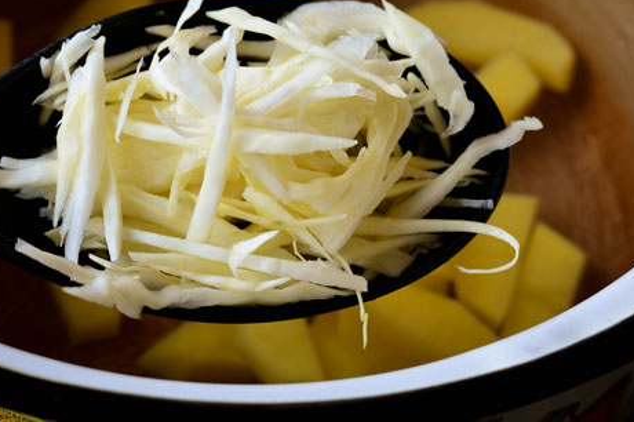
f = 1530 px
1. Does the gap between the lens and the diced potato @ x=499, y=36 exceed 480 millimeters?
no
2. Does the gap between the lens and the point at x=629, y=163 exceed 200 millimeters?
yes
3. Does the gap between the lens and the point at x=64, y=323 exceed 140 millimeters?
yes
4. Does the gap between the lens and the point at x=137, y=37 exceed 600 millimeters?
no
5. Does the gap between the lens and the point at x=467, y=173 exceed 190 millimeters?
yes
